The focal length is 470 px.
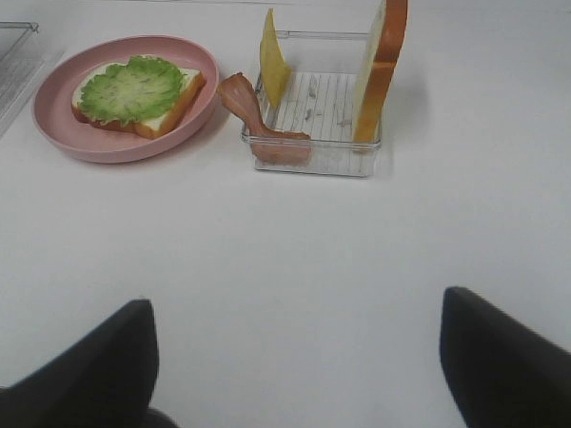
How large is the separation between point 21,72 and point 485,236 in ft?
1.90

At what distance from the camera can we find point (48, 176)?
0.49 m

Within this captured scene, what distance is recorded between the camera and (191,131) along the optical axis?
1.645ft

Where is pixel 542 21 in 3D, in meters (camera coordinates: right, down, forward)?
(0.338, -0.253, 0.620)

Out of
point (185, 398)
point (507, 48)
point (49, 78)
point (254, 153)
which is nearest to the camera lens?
point (185, 398)

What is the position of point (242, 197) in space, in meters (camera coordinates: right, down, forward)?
(-0.042, -0.016, 0.461)

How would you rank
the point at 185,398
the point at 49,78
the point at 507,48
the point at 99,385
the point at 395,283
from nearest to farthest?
the point at 99,385, the point at 185,398, the point at 395,283, the point at 49,78, the point at 507,48

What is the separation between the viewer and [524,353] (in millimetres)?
90

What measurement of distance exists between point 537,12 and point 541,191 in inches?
12.94

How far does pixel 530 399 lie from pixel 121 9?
74.8 centimetres

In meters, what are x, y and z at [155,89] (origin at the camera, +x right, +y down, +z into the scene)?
(-0.143, -0.137, 0.527)

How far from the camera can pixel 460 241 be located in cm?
41.5

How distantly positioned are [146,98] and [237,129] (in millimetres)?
104

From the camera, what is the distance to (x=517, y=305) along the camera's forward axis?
37.4 centimetres

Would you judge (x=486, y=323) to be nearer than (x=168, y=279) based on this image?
Yes

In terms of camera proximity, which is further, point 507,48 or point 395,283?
point 507,48

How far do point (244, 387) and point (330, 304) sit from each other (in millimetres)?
91

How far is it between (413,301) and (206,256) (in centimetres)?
17.8

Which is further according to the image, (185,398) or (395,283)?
(395,283)

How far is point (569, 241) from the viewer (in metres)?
0.41

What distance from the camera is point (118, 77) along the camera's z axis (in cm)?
54.6

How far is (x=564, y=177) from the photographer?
0.45 meters

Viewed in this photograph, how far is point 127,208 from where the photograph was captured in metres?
0.46
